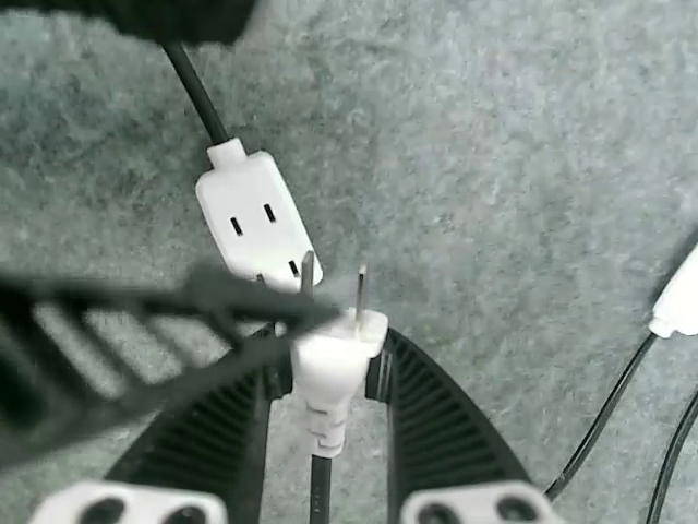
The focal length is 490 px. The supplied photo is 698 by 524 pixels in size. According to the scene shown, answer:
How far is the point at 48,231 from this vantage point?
6.91 inches

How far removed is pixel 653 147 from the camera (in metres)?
0.20

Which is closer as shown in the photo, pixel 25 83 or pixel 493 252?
pixel 25 83

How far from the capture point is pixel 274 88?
172 mm

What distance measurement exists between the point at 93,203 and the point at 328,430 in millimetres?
118

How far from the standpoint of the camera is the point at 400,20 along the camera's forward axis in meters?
0.17

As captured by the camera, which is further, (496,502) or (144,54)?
(144,54)

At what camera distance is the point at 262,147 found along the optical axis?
17.8 cm

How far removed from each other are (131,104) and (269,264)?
7.2 cm

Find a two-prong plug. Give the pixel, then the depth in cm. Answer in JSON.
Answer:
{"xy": [329, 352], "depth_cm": 11.8}

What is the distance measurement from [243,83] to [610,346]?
7.61 inches

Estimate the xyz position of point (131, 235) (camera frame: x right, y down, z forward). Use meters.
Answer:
(-0.083, -0.010, 0.180)

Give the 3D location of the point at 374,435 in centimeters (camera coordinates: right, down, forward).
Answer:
(0.7, 7.7, 22.0)

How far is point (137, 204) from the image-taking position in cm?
17.7

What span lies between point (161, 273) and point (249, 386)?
0.317ft

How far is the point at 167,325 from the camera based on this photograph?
0.19m

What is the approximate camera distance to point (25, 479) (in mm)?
201

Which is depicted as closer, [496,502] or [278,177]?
[496,502]
